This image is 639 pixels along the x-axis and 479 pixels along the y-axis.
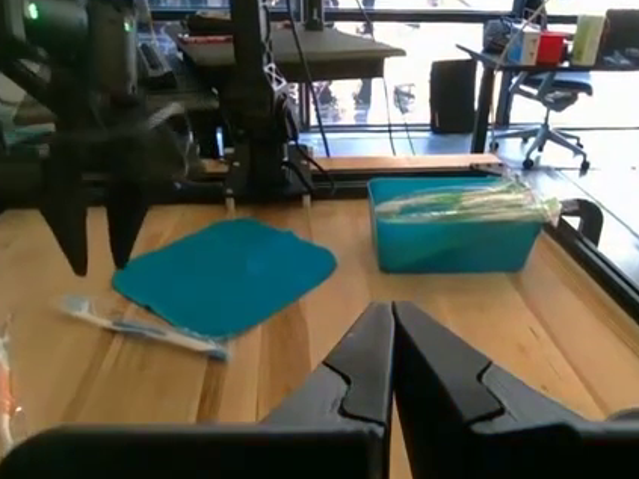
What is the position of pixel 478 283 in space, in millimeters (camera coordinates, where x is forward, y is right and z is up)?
(523, 173, -48)

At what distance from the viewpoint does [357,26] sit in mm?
3278

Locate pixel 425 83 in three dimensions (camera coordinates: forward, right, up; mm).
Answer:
(3492, 771, 1129)

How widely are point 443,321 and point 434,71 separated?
314.8cm

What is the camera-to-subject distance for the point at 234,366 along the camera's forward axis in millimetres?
419

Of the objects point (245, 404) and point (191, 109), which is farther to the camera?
point (191, 109)

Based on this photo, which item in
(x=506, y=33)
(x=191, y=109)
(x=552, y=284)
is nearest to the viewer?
(x=552, y=284)

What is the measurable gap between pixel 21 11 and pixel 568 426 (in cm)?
35.4

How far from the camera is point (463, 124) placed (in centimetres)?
338.9

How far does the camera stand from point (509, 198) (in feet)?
1.723

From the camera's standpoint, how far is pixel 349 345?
81 mm

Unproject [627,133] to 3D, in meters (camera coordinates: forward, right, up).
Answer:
(3.612, 2.389, 0.819)

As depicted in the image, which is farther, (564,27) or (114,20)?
(564,27)

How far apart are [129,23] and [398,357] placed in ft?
1.222

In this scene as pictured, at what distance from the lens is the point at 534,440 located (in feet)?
0.134

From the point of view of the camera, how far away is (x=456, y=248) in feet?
1.708

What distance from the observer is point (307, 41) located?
116.9cm

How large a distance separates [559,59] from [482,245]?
197.5 centimetres

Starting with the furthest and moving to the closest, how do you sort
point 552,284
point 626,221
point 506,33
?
point 626,221 → point 506,33 → point 552,284

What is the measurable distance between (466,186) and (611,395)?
283mm

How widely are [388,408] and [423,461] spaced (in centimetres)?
2.1

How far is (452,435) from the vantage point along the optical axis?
6.2 centimetres

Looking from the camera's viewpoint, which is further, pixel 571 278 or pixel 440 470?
pixel 571 278
